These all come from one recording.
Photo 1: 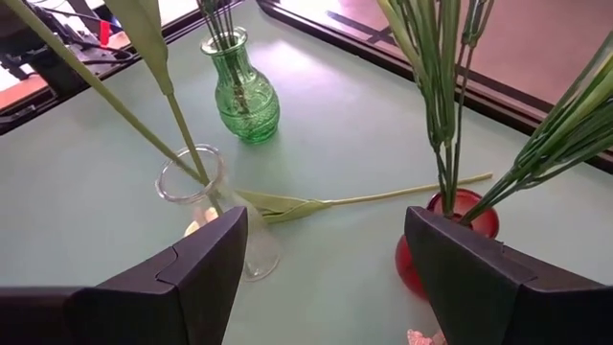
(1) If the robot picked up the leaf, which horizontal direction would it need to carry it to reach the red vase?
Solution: right
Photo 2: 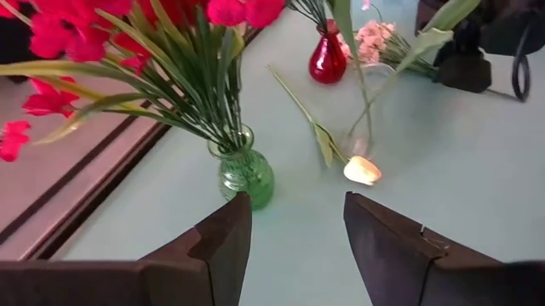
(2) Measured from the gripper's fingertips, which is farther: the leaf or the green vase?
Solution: leaf
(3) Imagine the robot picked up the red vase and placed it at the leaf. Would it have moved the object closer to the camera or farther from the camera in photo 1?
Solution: farther
